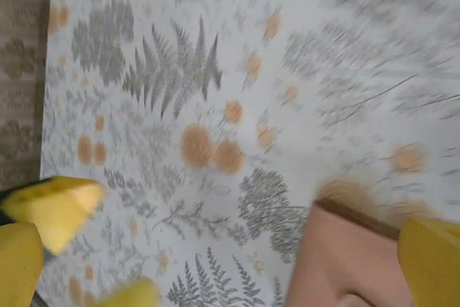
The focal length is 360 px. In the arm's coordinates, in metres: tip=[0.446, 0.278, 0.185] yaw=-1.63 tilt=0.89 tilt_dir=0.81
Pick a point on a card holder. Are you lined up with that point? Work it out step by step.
Card holder: pixel (347, 267)
Going straight down, the gripper lands at: (409, 174)
Error right in the picture: about -0.034 m
Error up in the picture: about -0.058 m
Picture right, in the arm's axes = (cos(yaw), sin(yaw)) = (cos(-1.63), sin(-1.63)) = (-0.059, -0.998)
Picture up, in the arm's axes = (-sin(yaw), cos(yaw)) = (0.998, -0.059)
Move = error right * picture right + error up * picture up = -0.034 * (-0.059, -0.998) + (-0.058) * (0.998, -0.059) = (-0.056, 0.037) m
Target = tip + move = (0.446, 0.278) + (-0.056, 0.037) = (0.390, 0.315) m
Length of the move = sqrt((-0.056)^2 + 0.037^2) = 0.067 m
Lined up (within 0.02 m)? 0.067 >= 0.02, so no
